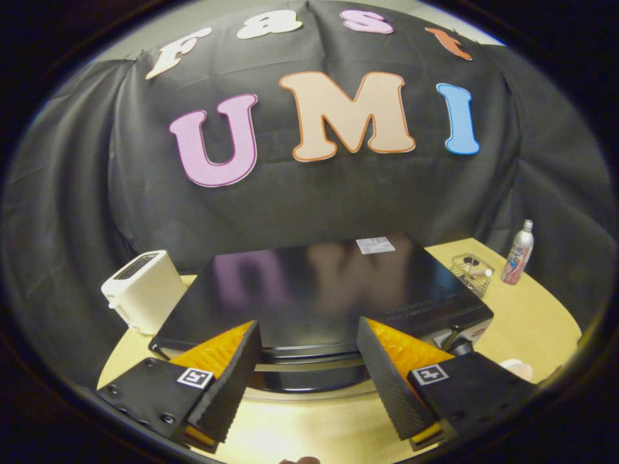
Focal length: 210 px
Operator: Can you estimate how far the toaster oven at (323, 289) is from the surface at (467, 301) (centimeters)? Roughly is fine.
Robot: About 15 centimetres
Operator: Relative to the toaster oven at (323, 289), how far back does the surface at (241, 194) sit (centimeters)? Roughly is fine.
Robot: About 38 centimetres
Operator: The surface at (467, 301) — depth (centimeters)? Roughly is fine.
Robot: About 15 centimetres
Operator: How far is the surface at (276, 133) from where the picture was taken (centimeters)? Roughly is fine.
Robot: About 51 centimetres
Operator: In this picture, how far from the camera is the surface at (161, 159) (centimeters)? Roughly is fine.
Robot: About 54 centimetres
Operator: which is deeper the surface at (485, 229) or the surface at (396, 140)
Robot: The surface at (485, 229)
